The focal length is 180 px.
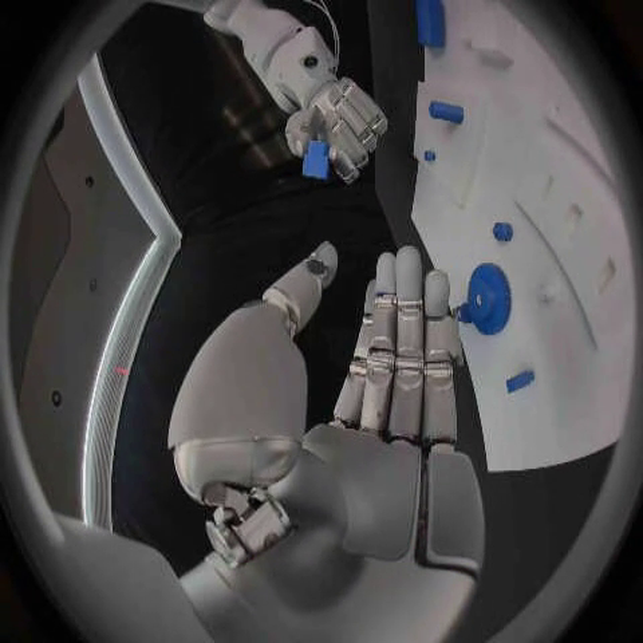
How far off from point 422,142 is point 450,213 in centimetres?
11.0

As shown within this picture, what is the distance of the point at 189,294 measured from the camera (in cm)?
106.5

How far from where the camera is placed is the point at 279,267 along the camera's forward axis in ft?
3.32

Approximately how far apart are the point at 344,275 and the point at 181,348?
991mm

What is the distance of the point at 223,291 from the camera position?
3.302 ft

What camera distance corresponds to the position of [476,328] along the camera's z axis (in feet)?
0.57

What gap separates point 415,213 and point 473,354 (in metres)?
0.26

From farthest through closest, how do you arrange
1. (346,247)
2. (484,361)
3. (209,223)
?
(209,223) > (346,247) > (484,361)

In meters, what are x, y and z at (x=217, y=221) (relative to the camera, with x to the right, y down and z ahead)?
(-1.003, -0.756, 1.446)

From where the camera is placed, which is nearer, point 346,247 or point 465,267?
point 465,267

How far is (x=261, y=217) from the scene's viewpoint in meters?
1.31

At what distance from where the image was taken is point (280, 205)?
1338mm

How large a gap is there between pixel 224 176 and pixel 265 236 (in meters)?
0.58

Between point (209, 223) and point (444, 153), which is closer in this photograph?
point (444, 153)

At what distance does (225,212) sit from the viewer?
1446mm

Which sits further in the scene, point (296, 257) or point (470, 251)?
point (296, 257)

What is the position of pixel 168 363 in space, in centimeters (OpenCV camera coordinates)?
(-93.1, 20.2, 83.6)

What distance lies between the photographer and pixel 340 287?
2.826 feet

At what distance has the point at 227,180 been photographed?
3.846ft

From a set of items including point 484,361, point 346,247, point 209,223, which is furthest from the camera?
point 209,223

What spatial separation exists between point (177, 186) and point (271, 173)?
819 millimetres

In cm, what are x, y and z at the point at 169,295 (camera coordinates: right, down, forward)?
(-120.9, -16.4, 111.1)

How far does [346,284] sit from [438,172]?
26.73 inches
